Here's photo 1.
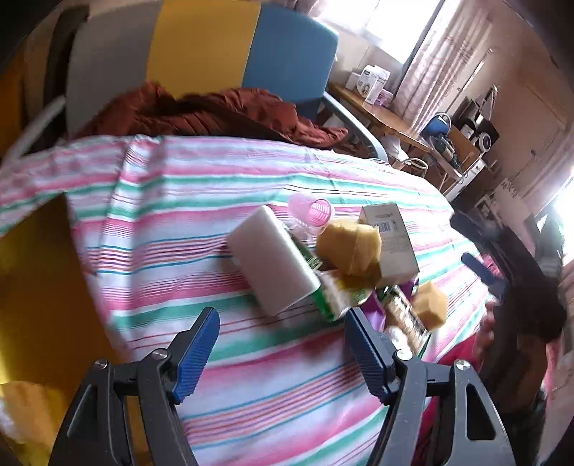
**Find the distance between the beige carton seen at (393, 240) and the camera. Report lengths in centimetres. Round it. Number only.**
24

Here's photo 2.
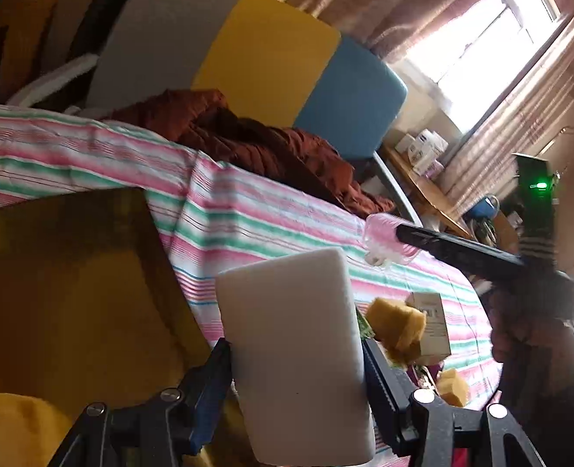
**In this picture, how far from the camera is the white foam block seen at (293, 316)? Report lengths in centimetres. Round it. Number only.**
9

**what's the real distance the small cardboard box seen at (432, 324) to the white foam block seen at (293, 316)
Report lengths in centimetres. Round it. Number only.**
30

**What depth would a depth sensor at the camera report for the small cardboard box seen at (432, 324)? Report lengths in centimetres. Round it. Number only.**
31

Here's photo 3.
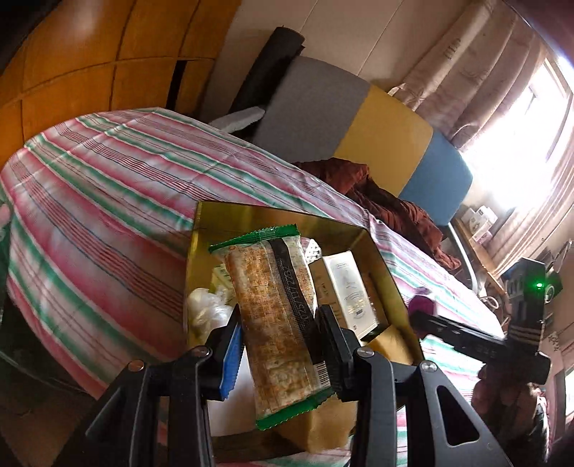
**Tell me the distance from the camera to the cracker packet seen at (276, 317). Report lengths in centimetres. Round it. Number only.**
11

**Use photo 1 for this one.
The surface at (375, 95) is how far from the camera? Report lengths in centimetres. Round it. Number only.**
93

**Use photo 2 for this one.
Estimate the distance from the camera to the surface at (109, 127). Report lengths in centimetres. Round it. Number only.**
34

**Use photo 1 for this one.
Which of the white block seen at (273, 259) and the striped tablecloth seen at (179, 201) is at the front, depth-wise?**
white block

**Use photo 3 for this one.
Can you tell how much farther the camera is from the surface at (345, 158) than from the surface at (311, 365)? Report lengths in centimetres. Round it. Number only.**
83

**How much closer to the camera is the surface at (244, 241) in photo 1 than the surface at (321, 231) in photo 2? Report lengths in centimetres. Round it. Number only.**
22

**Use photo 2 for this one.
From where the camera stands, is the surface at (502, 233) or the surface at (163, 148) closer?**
surface at (163, 148)

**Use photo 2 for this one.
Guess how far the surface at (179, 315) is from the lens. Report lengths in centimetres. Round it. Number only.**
19

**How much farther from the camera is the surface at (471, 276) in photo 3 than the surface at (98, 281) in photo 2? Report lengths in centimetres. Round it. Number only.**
51

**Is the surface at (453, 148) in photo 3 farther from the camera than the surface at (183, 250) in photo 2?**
yes

